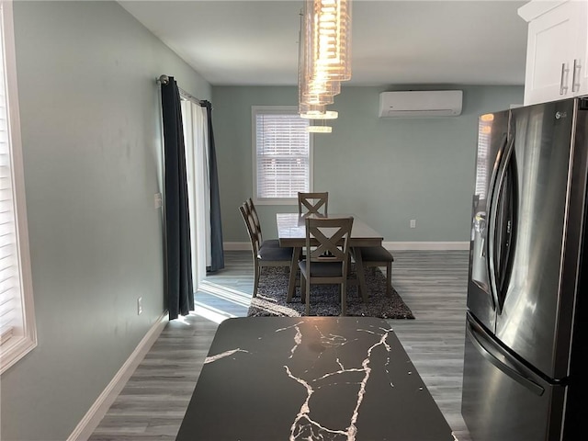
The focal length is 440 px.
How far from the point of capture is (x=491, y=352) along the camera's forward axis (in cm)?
203

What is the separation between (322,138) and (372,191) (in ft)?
3.62

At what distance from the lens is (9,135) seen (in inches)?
66.4

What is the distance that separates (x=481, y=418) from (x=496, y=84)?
18.1 ft

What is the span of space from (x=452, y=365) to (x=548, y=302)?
163cm

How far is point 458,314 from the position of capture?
13.5ft

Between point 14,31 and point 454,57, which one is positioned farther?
point 454,57

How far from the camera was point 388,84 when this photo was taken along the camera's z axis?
20.9ft

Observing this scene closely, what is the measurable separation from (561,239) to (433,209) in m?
5.28

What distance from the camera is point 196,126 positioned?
5031 millimetres

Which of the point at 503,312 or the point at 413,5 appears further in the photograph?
the point at 413,5

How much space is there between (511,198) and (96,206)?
6.96ft

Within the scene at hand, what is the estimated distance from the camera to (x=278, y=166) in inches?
261

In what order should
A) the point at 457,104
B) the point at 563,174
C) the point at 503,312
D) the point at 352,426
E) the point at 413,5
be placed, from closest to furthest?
1. the point at 352,426
2. the point at 563,174
3. the point at 503,312
4. the point at 413,5
5. the point at 457,104

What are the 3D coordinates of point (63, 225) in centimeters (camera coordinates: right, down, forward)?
(-110, 2, 211)

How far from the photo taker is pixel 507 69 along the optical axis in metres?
5.13

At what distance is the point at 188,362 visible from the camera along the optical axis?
316 cm

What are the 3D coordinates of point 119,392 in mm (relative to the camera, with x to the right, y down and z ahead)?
(-1079, 1068, 2744)

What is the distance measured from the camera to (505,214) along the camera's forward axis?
74.6 inches

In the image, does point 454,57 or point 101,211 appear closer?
point 101,211

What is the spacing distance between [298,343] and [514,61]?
4.39 m

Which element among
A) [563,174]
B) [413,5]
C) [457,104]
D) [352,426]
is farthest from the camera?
[457,104]

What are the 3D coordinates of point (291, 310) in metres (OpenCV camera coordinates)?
(-0.02, 0.85, 4.15)
